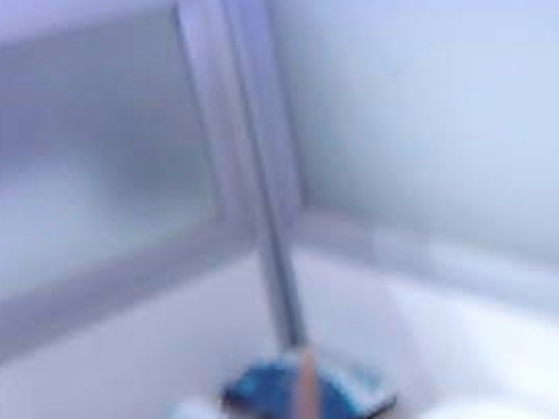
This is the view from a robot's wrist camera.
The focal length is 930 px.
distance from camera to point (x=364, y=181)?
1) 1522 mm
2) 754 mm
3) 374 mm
2
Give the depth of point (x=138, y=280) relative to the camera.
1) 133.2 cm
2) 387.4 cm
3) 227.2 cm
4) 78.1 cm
4
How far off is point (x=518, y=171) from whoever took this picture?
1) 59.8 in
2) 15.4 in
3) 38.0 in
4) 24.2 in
4
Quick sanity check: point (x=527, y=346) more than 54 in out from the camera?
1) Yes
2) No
2
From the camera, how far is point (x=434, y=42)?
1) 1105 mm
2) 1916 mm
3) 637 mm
3
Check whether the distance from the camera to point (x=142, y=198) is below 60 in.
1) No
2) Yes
2
